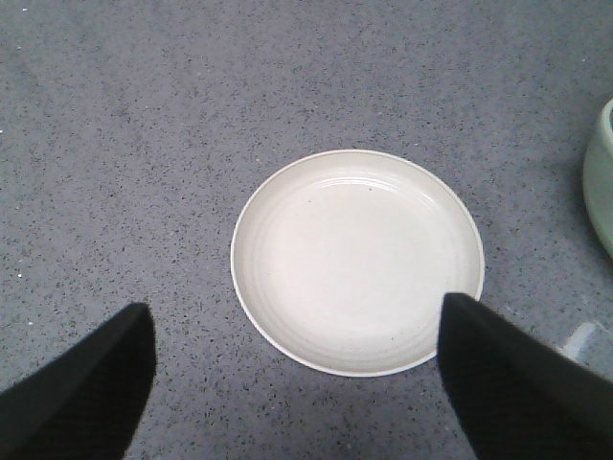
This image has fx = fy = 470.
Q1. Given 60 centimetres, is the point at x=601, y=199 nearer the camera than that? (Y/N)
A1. Y

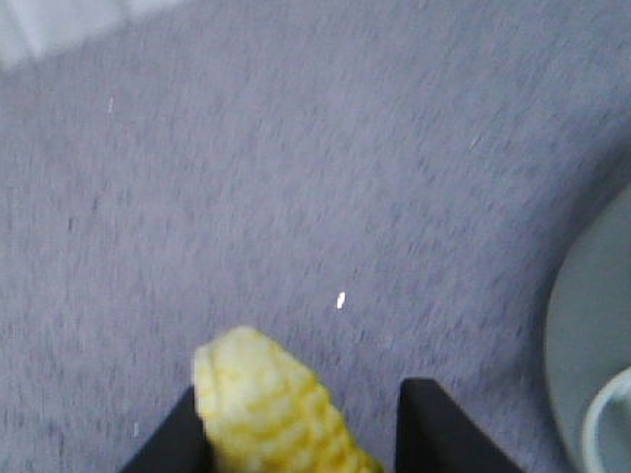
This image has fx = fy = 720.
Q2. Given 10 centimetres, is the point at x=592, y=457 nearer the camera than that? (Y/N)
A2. N

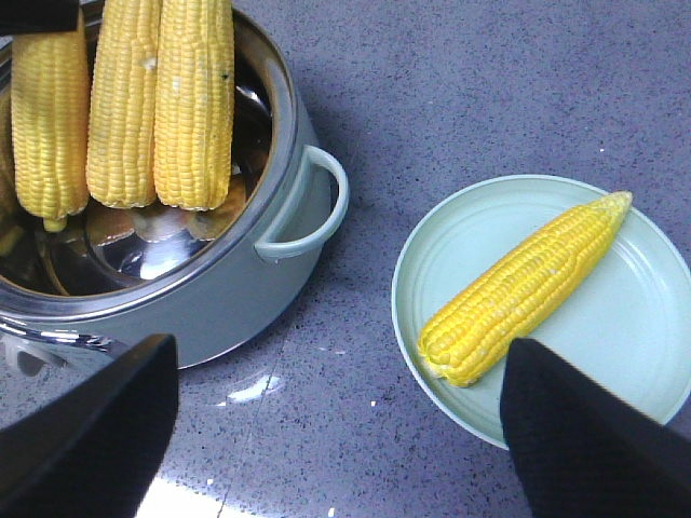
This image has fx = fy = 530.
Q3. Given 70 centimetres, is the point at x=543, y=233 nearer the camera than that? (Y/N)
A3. Y

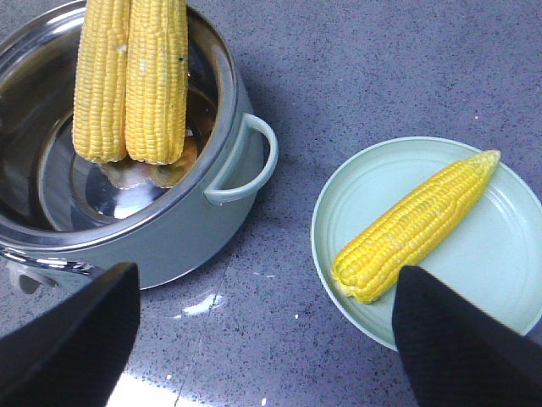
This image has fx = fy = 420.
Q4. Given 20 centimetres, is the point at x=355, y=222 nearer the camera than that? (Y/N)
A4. N

